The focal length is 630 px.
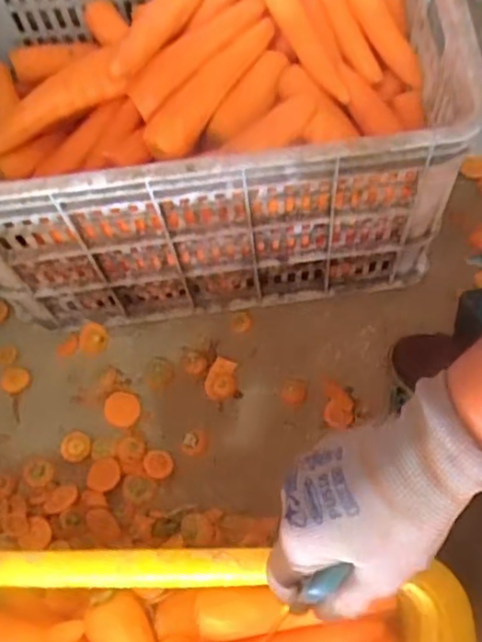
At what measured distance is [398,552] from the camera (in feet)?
0.916

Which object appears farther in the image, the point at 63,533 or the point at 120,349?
the point at 120,349

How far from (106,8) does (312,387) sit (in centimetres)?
52.0

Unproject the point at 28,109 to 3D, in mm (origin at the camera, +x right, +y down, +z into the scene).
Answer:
(-241, -237, 774)

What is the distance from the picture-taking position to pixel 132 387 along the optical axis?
0.786m

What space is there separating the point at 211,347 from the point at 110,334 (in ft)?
0.444

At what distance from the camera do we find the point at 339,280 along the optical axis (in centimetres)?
79.0

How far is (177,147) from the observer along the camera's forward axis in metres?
0.700

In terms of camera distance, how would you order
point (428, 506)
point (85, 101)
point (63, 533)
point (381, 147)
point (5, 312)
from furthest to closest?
point (5, 312) → point (85, 101) → point (63, 533) → point (381, 147) → point (428, 506)

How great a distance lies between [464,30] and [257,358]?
400mm

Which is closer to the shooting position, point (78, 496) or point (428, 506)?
point (428, 506)

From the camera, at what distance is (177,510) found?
692mm

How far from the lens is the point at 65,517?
0.696 m

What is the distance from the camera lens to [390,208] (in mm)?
653

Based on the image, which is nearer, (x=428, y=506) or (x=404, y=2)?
(x=428, y=506)

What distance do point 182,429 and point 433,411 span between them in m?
0.501

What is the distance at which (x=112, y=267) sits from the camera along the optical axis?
2.385 ft

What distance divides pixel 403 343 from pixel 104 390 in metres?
0.371

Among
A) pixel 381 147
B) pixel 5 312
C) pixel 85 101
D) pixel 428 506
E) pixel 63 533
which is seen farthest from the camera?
pixel 5 312

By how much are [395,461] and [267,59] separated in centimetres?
58.1

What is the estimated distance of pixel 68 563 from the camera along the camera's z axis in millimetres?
404

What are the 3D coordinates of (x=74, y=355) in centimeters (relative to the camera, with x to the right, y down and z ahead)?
(-20.7, 4.7, 80.3)

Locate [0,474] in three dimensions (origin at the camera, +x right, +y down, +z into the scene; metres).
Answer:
(-0.286, 0.186, 0.757)
